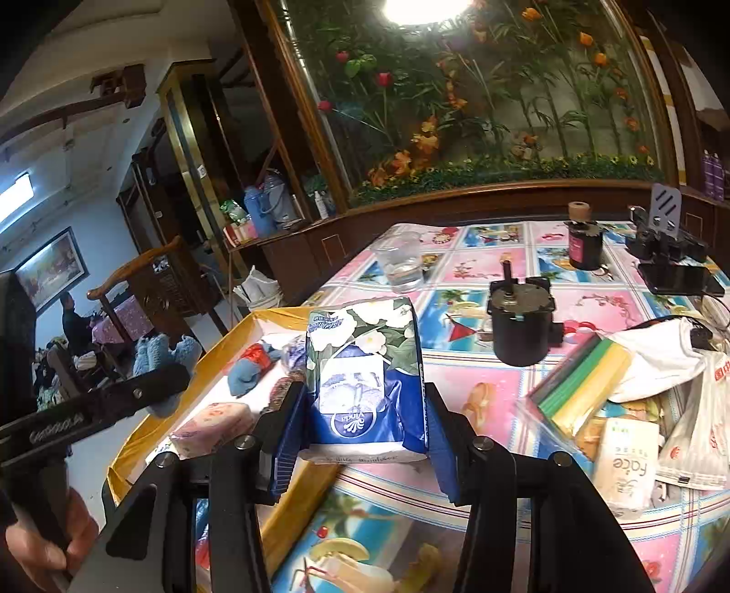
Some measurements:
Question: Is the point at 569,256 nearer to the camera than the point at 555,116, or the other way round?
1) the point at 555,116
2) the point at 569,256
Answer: 2

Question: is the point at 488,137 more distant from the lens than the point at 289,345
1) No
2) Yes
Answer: 2

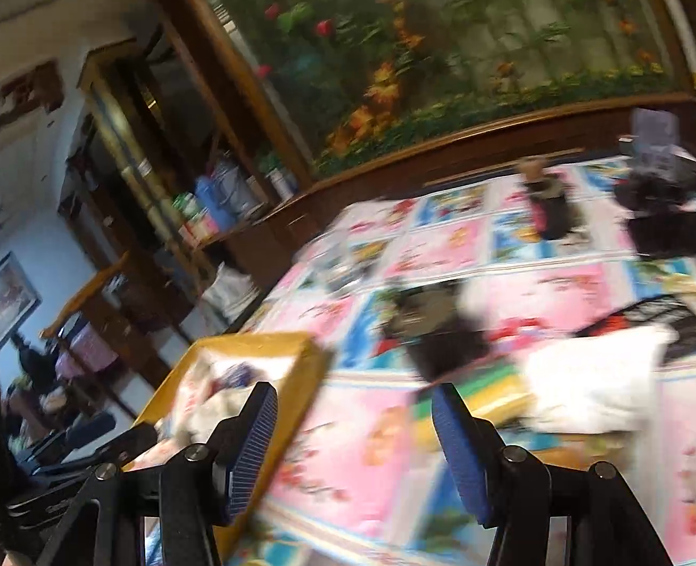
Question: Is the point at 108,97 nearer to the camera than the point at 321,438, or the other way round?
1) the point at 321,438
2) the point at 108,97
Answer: 1

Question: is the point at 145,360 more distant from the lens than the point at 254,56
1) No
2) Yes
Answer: 1

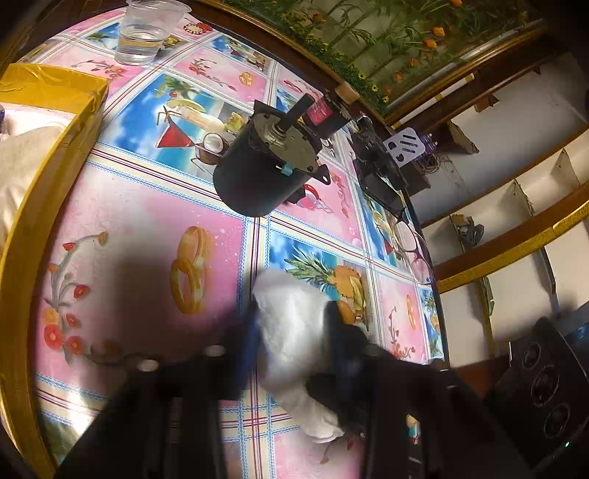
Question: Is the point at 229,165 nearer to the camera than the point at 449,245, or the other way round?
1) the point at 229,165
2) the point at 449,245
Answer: 1

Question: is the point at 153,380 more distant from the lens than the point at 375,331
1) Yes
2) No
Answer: 2

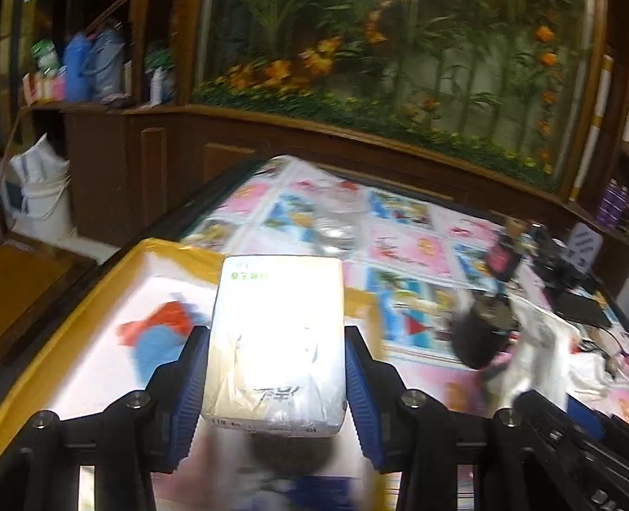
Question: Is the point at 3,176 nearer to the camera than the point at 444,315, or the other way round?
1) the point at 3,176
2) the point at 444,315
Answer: 2

